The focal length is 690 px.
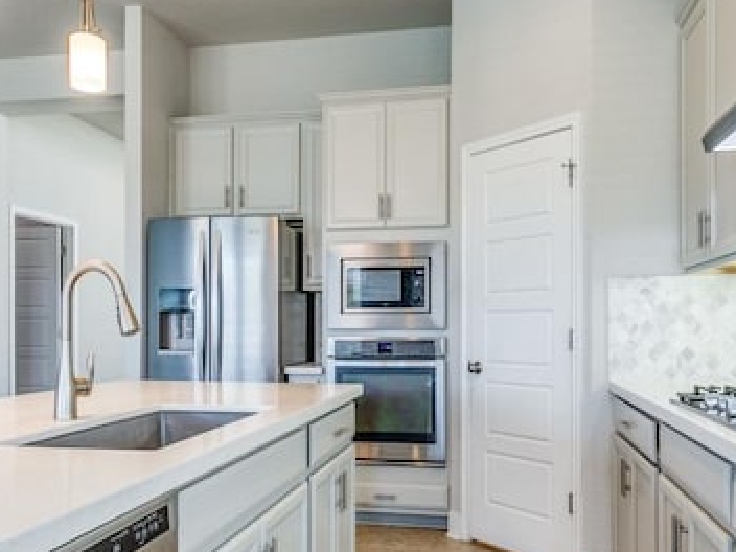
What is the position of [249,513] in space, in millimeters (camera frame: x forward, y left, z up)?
(1571, 269, -546)

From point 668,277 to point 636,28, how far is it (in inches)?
44.0

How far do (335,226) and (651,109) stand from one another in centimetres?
179

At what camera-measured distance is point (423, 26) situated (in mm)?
4484

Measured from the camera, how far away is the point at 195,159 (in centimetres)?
450

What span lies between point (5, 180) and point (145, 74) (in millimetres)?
1867

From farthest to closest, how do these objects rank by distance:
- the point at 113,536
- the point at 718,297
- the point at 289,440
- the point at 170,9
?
the point at 170,9 > the point at 718,297 > the point at 289,440 > the point at 113,536

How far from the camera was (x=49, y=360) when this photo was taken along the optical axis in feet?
22.6

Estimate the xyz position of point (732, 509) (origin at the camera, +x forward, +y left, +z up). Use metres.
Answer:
(1.48, -0.81, -0.51)

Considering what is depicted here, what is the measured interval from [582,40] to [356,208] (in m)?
1.51

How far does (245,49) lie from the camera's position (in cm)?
480

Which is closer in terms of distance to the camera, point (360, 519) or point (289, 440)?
point (289, 440)

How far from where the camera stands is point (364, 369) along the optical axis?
386cm

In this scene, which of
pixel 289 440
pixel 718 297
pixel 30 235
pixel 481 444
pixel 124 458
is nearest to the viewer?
pixel 124 458

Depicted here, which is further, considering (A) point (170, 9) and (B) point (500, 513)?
(A) point (170, 9)

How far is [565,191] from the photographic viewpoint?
10.3ft

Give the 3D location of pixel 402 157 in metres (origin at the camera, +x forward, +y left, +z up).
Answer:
(3.96, -0.20, 0.66)

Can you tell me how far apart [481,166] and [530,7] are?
2.56 ft

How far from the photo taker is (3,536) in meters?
0.82

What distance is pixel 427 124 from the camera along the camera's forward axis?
394 centimetres

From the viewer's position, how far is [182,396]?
2.31 m

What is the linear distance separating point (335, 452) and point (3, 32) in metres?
3.86

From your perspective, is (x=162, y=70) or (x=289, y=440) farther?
(x=162, y=70)
